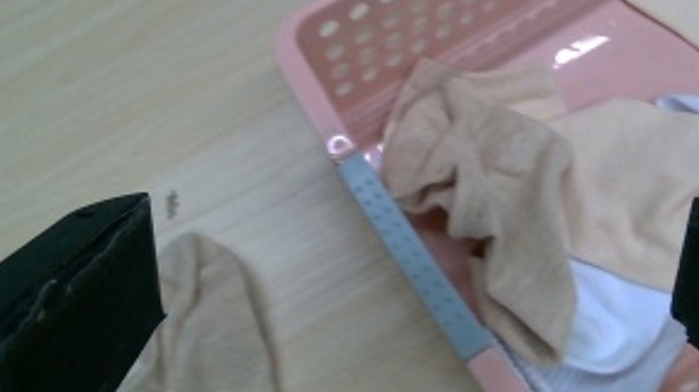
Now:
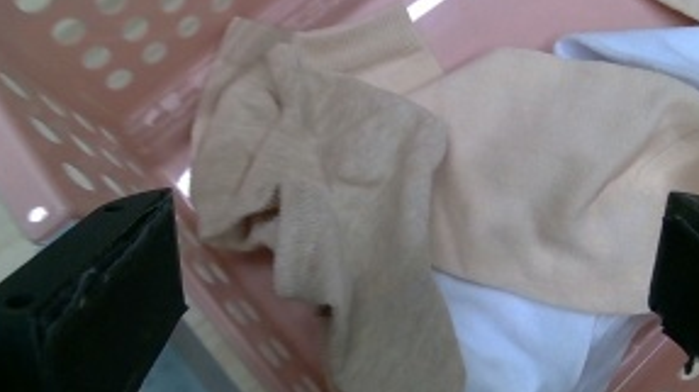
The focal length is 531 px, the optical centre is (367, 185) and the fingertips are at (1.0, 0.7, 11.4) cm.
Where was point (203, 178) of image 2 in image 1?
[394, 160]
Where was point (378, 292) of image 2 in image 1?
[519, 241]
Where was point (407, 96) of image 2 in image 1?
[544, 122]
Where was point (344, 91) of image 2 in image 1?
[498, 114]
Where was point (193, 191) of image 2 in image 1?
[386, 168]
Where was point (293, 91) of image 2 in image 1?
[462, 110]
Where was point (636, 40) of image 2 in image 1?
out of view
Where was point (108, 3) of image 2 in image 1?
[360, 38]
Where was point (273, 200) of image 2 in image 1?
[451, 175]
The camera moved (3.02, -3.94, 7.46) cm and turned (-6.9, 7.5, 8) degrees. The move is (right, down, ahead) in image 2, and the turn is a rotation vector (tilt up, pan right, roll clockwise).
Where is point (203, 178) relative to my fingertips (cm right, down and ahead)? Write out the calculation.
Match in image 1: (394, 160)
Lens distortion: small
With the camera's turn undone = (394, 160) rotated by (6.9, -7.5, -8) degrees = (316, 97)
Parallax in x = 316 - 203 = 113 px
Pixels from centre = 316 - 367 = -51 px
Depth = (focal length * move right - pixels from centre * move ahead) / parallax = (531 * 3.02 - (-51) * 7.46) / 113 = (1603.62 - (-380.46)) / 113 = 1984.08 / 113 = 17.6 cm
Right of the camera = (x - centre x) * depth / focal length = (203 - 367) * 17.6 / 531 = -5.4 cm
Down from the camera = (y - centre y) * depth / focal length = (178 - 185) * 17.6 / 531 = -0.2 cm
Offset = (right, down, depth) - fingertips = (-5.4, -0.2, 17.6) - (1.0, 0.7, 11.4) = (-6.4, -0.9, 6.2) cm
Would the fingertips close on that exact spot? no
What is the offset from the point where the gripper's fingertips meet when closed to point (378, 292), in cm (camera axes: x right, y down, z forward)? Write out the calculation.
Match in image 1: (519, 241)
Lens distortion: small
With the camera's turn undone = (519, 241) rotated by (6.9, -7.5, -8) degrees = (448, 160)
Parallax in y = 160 - 292 = -132 px
Pixels from centre = 160 - 185 = -25 px
Depth = (focal length * move down - pixels from centre * move ahead) / parallax = (531 * (-3.94) - (-25) * 7.46) / (-132) = (-2092.14 - (-186.5)) / (-132) = -1905.64 / (-132) = 14.4 cm
Right of the camera = (x - centre x) * depth / focal length = (378 - 367) * 14.4 / 531 = 0.3 cm
Down from the camera = (y - centre y) * depth / focal length = (292 - 185) * 14.4 / 531 = 2.9 cm
Offset = (right, down, depth) - fingertips = (0.3, 2.9, 14.4) - (1.0, 0.7, 11.4) = (-0.7, 2.2, 3.0) cm
Would the fingertips close on that exact spot? no
